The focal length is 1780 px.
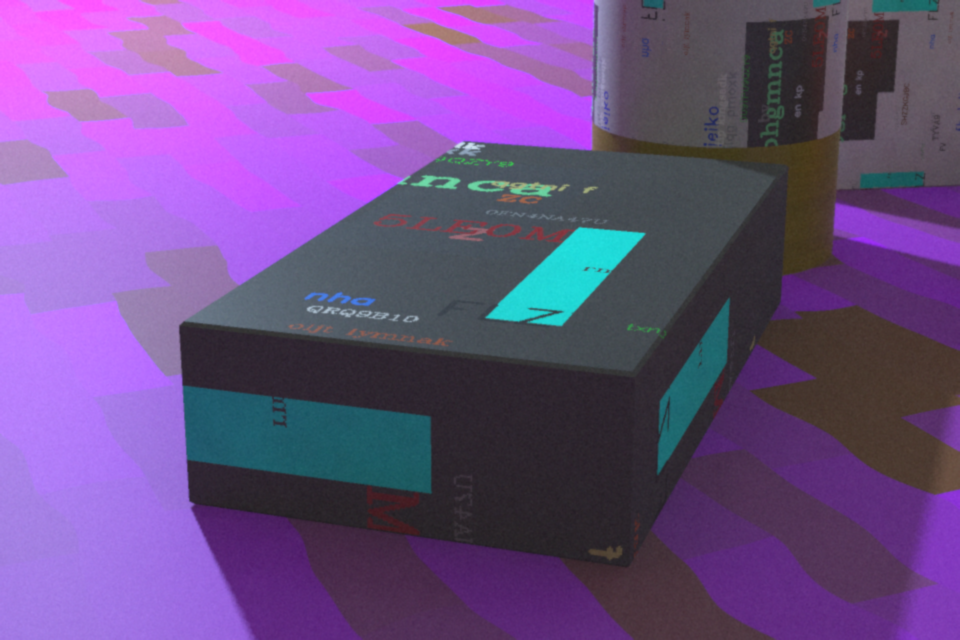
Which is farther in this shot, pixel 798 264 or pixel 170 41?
pixel 170 41

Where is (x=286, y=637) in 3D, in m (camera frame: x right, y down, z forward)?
(-0.035, 0.057, 0.320)

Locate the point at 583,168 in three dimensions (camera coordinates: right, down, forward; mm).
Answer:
(28, -41, 485)

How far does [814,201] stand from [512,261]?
0.159 m

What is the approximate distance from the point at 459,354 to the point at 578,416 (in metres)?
0.026

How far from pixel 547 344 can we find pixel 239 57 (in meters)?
0.562

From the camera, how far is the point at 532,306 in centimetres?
37.0

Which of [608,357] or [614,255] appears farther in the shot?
[614,255]

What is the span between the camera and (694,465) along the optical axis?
1.292 ft

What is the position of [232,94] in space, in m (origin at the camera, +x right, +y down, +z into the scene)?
(-0.110, -0.100, 0.789)

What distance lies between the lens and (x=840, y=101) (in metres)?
0.532

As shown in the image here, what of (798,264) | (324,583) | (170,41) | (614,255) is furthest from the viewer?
(170,41)

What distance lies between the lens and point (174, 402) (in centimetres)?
43.1

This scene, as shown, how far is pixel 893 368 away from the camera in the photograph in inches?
17.83

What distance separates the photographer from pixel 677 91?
0.510 metres

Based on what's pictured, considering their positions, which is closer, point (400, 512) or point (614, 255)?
point (400, 512)

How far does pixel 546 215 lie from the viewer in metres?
0.439

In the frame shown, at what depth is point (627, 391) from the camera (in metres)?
0.334

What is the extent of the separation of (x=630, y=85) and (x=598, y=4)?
0.029 m

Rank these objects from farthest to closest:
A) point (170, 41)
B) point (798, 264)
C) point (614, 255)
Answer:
point (170, 41) > point (798, 264) > point (614, 255)

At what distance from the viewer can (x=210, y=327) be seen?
1.179 ft

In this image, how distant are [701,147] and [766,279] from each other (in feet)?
0.187

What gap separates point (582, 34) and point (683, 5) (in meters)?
0.443
